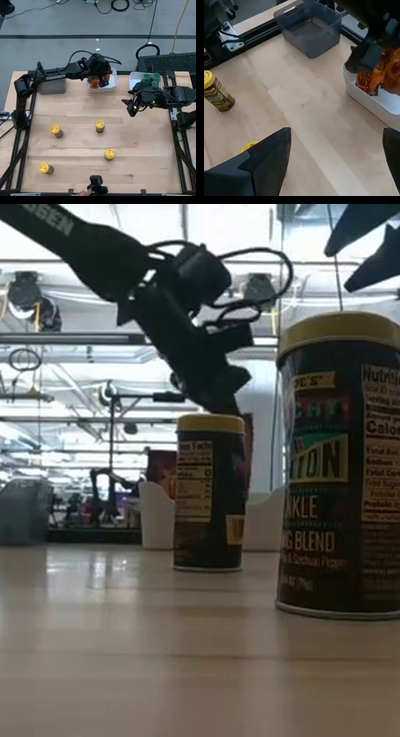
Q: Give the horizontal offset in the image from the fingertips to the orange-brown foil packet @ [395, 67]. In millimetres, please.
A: right by 135
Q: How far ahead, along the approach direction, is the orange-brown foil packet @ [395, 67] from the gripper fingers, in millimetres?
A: 258
